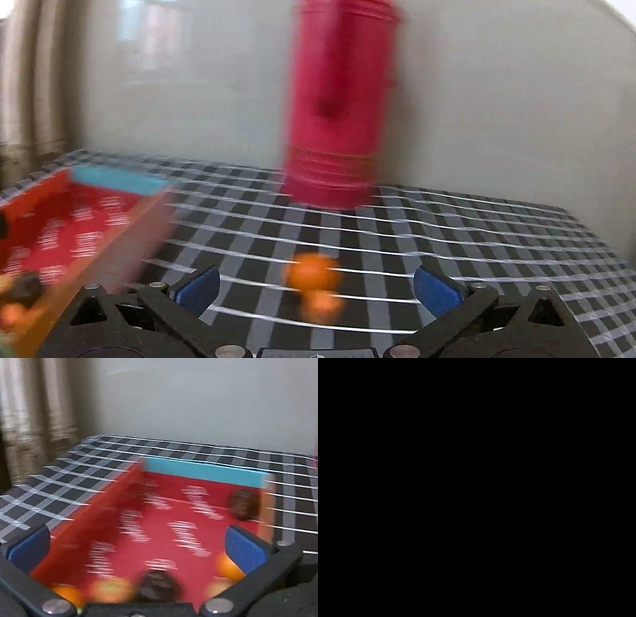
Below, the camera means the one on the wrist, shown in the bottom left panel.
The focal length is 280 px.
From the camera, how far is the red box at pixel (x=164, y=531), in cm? 31.7 centimetres
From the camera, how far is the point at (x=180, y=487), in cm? 36.4 centimetres
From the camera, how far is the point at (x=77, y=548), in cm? 25.2 centimetres
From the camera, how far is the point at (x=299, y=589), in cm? 6.6 centimetres
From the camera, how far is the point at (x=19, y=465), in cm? 63.1 centimetres
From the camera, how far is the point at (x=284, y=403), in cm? 49.3 centimetres
